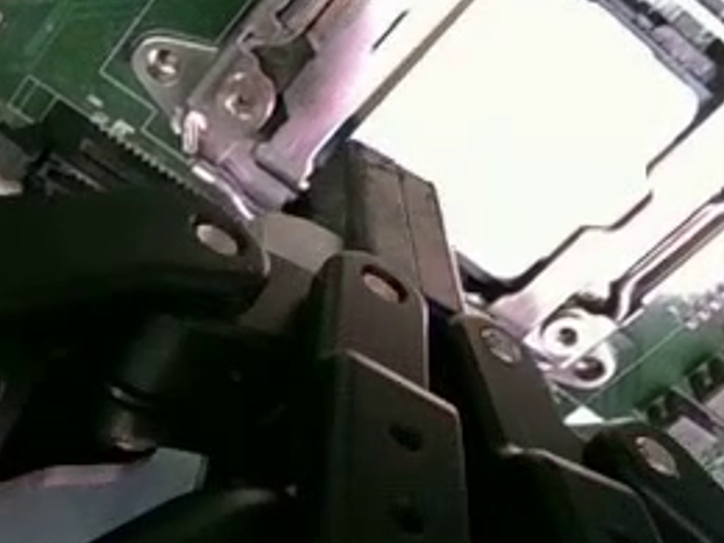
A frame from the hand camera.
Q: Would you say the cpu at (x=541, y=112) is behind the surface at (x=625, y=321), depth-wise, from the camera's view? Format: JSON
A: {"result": false}
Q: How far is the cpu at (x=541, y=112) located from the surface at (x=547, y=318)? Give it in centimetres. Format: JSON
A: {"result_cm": 4.1}
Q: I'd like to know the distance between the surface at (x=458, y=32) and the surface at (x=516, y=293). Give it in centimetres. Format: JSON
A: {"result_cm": 4.9}
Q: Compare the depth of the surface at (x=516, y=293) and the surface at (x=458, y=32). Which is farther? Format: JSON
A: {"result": "surface at (x=516, y=293)"}
